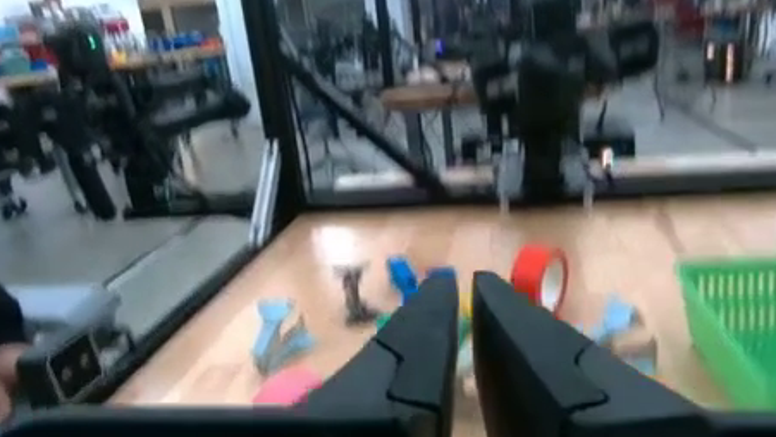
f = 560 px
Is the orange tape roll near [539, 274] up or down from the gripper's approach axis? Down
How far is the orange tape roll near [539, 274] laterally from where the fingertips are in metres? Right by 0.087 meters
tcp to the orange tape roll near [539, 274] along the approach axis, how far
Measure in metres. 0.302 meters
